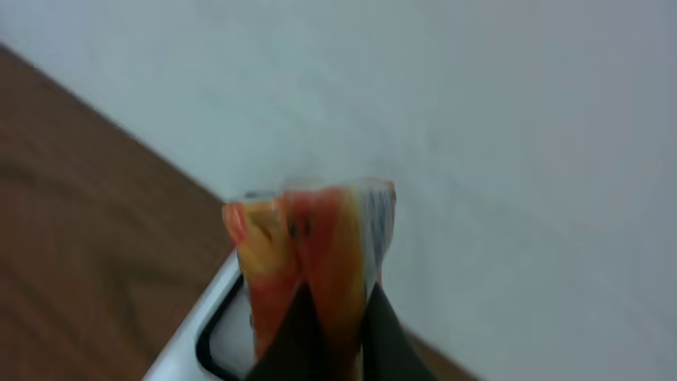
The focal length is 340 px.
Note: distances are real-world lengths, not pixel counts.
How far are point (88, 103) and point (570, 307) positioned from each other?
16.78 inches

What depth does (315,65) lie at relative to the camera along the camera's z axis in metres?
0.21

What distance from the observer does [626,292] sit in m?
0.23

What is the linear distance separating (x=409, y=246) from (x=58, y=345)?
23.3cm

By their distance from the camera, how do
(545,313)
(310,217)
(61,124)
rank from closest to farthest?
(310,217), (545,313), (61,124)

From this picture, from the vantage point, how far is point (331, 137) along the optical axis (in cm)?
23.8

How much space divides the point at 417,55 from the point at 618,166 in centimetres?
12.9

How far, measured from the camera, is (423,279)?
283mm

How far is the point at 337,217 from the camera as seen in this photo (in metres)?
0.08

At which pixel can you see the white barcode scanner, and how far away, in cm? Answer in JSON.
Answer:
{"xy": [213, 328], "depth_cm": 17.4}

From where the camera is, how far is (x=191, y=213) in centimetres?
29.1

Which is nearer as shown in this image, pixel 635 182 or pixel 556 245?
pixel 635 182

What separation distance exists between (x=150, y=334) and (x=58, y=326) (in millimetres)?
50

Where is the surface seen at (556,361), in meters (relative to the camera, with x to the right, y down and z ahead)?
(0.185, 0.144, 0.284)

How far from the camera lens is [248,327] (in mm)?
182

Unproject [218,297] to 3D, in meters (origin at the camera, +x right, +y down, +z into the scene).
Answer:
(-0.063, 0.059, 0.186)

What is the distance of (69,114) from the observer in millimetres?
295

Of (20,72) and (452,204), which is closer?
(452,204)
